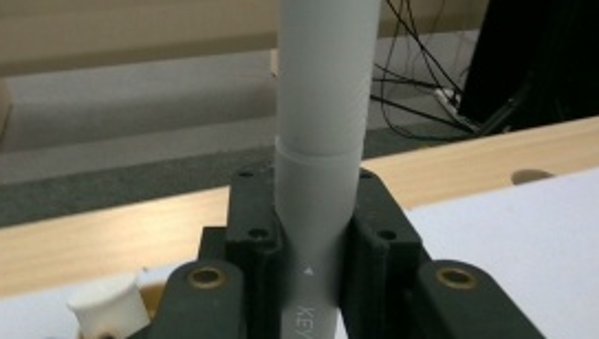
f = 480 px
Question: Camera distance of the white marker seen at (x=327, y=126)? In mm, please. Number only.
Answer: 76

Question: Estimate depth: the point at (x=463, y=108). In mm, please. Number only.
Answer: 1549

Question: Find the real distance, not the image one, between the point at (x=199, y=289) and the white marker seen at (x=327, y=126). In mm, please. Number only.
Answer: 32

Question: From this vantage point, how far off is the point at (x=199, y=289)? In mm, please. Number only.
Answer: 68

Question: Compute the depth of the point at (x=390, y=183) in camera coordinates. In mm, please. Number only.
Answer: 440

